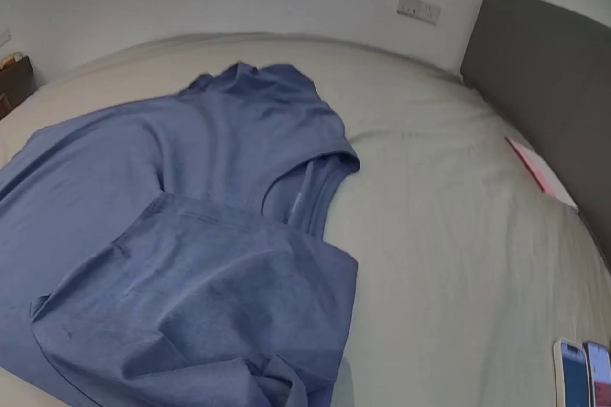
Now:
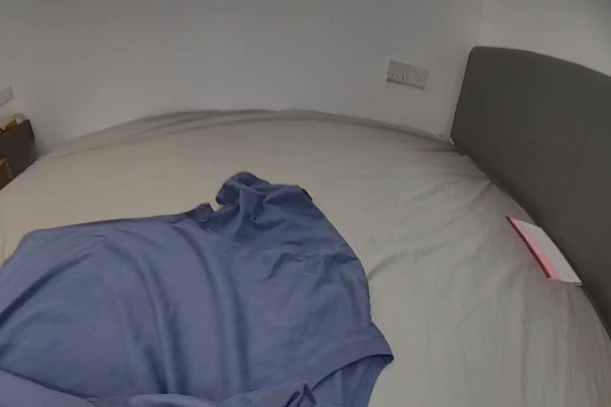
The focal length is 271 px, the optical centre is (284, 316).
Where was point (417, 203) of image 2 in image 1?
[411, 104]
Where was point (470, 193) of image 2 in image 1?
[471, 111]
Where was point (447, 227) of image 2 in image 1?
[440, 125]
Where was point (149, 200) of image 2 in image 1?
[153, 91]
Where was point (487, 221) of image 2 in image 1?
[483, 134]
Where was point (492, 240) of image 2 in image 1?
[486, 146]
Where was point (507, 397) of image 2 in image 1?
[493, 256]
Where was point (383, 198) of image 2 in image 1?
[378, 96]
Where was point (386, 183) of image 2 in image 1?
[383, 87]
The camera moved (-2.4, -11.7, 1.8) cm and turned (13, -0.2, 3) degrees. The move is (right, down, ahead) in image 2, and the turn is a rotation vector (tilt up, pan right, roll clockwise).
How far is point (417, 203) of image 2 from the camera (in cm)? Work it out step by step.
In image 1: (411, 104)
Lens distortion: too large to triangulate
Depth by eye ≈ 47.1 cm
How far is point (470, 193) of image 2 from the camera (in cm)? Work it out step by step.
In image 1: (471, 111)
Lens distortion: too large to triangulate
Depth by eye ≈ 54.7 cm
